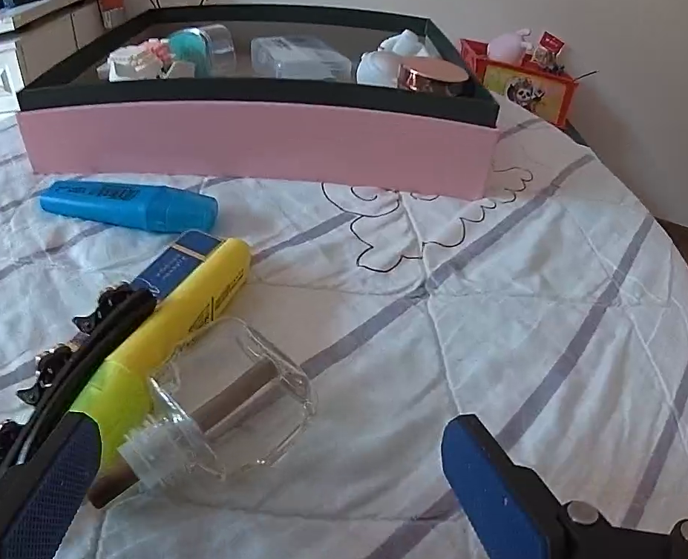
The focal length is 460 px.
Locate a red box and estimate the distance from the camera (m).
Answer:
[529, 89], 1.162 m

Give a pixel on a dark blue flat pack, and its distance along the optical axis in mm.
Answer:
[173,267], 173 mm

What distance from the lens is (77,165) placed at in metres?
0.242

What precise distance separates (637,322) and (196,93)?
253 millimetres

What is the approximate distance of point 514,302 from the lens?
0.642 feet

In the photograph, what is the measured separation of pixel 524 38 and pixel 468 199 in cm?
118.7

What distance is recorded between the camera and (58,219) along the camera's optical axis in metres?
0.208

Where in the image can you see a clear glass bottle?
(232, 419)

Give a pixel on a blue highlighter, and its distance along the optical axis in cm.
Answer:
[128, 206], 20.0 cm

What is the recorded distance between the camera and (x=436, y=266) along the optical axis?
0.684 feet

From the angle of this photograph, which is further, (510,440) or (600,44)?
(600,44)

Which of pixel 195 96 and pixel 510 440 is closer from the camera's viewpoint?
pixel 510 440

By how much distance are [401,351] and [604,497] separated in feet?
0.316

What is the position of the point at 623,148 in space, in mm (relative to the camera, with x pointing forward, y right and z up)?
(1470, 1093, 497)

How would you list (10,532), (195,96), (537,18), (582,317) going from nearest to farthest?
(10,532) < (582,317) < (195,96) < (537,18)

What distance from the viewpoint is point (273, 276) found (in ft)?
0.636

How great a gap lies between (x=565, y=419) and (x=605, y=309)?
0.075 meters

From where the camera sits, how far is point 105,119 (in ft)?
0.730

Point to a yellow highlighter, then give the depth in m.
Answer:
(180, 327), 0.146 m

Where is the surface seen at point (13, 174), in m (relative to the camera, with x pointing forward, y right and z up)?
(0.237, -0.212, 0.072)

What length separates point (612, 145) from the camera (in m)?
1.466

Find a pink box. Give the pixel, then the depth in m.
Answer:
[254, 145], 0.238 m

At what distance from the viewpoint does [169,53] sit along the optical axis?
285 mm
